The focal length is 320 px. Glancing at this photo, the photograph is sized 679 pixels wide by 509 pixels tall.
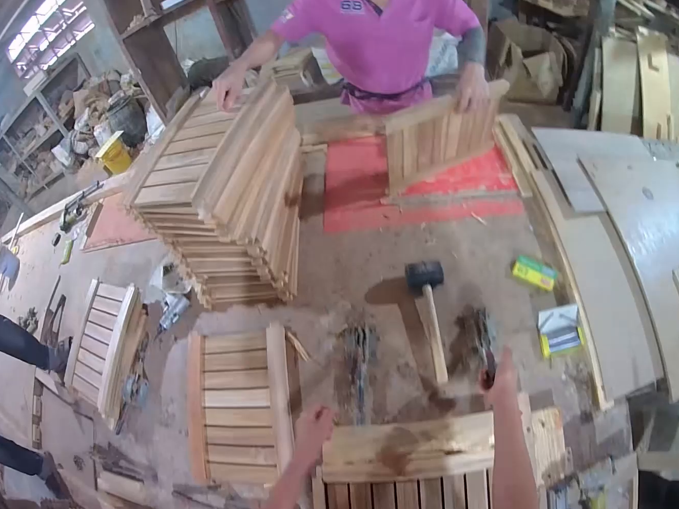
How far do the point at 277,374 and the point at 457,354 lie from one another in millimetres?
443

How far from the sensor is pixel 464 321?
0.733 m

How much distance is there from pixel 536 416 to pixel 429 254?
1.686ft

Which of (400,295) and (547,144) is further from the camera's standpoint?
(547,144)

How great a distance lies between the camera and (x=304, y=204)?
103.3 centimetres

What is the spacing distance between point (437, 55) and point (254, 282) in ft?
7.322

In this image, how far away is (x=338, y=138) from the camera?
3.782 ft

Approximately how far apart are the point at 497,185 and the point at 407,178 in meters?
0.300

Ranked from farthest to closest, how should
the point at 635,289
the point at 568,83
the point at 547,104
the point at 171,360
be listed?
the point at 547,104 → the point at 568,83 → the point at 171,360 → the point at 635,289

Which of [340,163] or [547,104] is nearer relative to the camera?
[340,163]

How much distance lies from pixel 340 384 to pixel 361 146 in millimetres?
846

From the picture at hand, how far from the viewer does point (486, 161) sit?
96.9cm

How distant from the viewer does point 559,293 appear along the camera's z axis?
700mm

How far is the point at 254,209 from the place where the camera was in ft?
2.268

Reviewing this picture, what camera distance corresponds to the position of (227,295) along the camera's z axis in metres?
0.866

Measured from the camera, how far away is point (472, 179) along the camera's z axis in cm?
94.4

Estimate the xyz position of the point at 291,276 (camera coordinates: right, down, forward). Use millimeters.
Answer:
(-130, 59, 852)

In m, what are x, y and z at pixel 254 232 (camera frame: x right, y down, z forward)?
(-0.193, -0.050, 0.697)

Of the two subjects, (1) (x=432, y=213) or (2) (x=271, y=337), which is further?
(1) (x=432, y=213)

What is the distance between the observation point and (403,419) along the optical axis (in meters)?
0.636

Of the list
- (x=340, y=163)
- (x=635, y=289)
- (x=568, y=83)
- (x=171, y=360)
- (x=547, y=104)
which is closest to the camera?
(x=635, y=289)

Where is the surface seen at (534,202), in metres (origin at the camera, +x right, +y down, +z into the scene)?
(0.605, -0.164, 0.842)

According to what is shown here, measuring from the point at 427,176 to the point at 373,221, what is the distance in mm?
244
